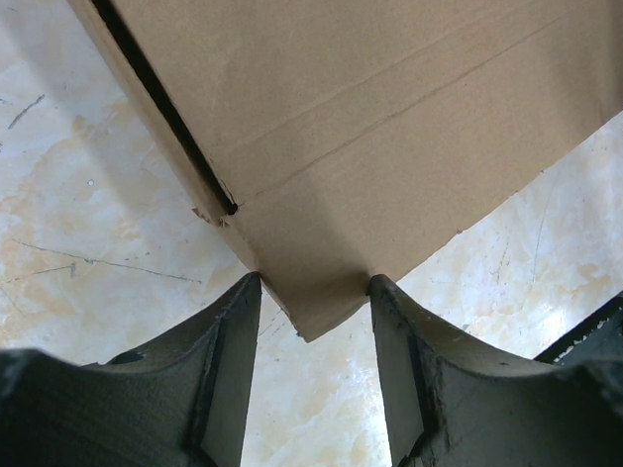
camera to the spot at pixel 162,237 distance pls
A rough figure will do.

19 cm.

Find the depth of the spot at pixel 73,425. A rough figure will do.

4 cm.

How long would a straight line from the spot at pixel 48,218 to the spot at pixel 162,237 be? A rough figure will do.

5 cm.

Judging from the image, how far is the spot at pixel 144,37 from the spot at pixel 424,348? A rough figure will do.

12 cm.

